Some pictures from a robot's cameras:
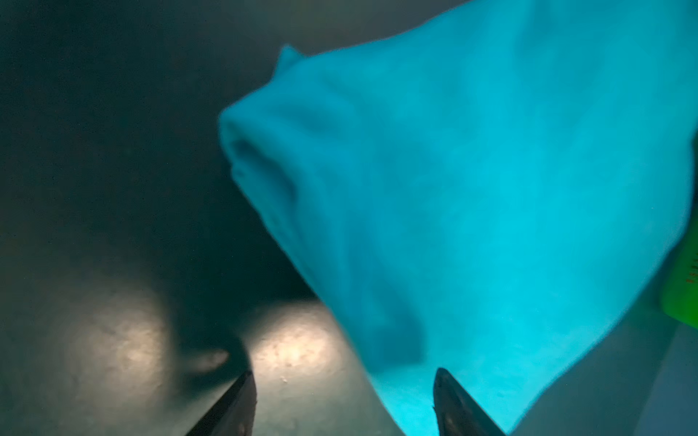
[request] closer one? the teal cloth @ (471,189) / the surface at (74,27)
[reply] The surface at (74,27)
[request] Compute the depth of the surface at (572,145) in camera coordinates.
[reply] Roughly 106 mm
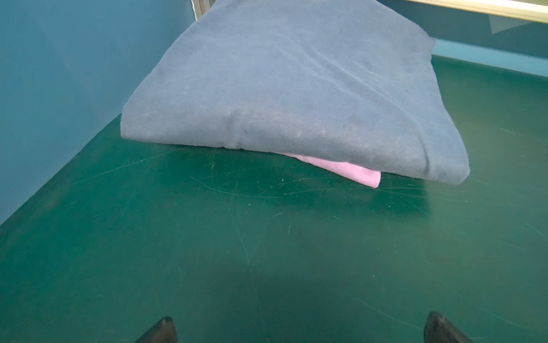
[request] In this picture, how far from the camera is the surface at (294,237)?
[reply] Roughly 175 mm
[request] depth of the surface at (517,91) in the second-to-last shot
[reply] Roughly 96 mm
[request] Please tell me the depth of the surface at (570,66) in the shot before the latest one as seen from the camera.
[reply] Roughly 99 mm
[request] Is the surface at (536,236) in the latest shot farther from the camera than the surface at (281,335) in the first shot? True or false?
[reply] True
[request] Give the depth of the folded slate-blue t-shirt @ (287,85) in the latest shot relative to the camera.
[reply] Roughly 191 mm
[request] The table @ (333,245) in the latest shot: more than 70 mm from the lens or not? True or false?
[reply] True
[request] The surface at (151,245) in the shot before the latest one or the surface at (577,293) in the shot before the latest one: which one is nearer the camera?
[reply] The surface at (151,245) in the shot before the latest one
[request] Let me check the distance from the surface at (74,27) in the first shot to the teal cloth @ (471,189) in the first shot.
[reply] Roughly 133 mm
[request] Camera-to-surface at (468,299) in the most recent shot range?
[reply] Roughly 143 mm
